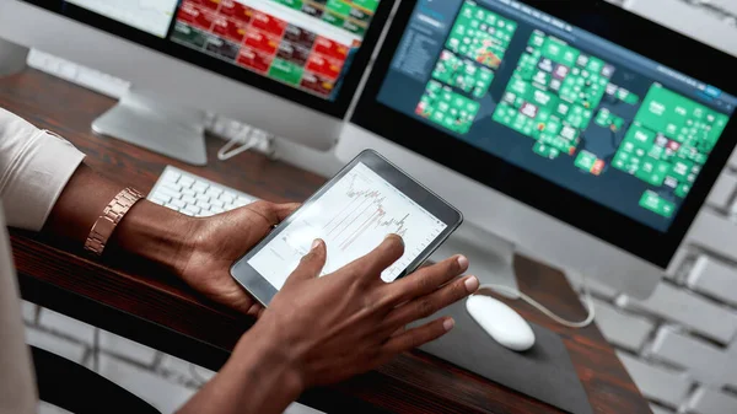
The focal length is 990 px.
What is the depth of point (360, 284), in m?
0.991
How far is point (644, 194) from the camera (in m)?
1.374
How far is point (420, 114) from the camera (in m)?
1.392
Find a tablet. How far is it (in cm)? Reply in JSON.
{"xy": [351, 226], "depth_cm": 113.2}
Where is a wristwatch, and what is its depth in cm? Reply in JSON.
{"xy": [111, 220], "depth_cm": 108.6}
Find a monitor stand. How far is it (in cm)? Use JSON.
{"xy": [156, 127], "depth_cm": 145.3}
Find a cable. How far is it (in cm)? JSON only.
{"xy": [547, 310], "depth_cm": 141.3}
